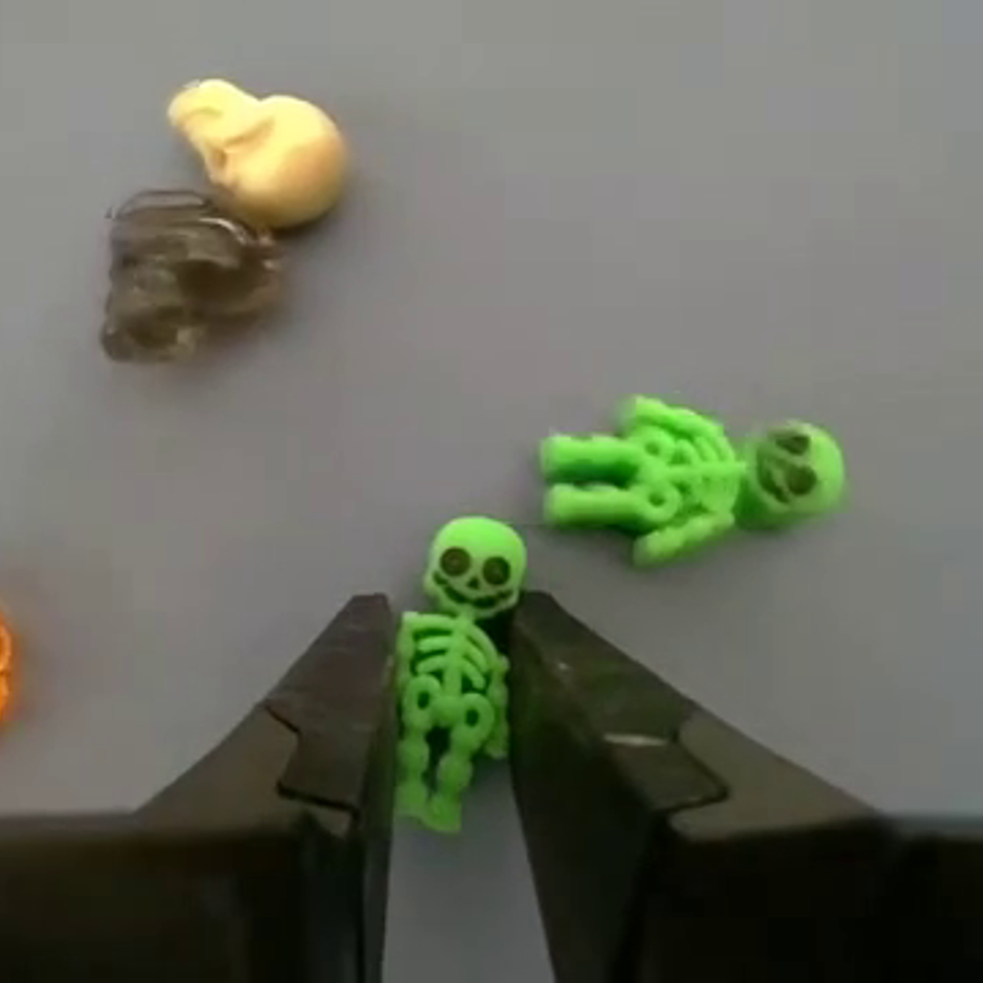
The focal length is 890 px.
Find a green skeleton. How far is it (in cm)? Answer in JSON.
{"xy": [449, 659], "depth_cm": 9.6}
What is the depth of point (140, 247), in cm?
10.9
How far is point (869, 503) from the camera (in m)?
0.109
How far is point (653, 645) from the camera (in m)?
0.108
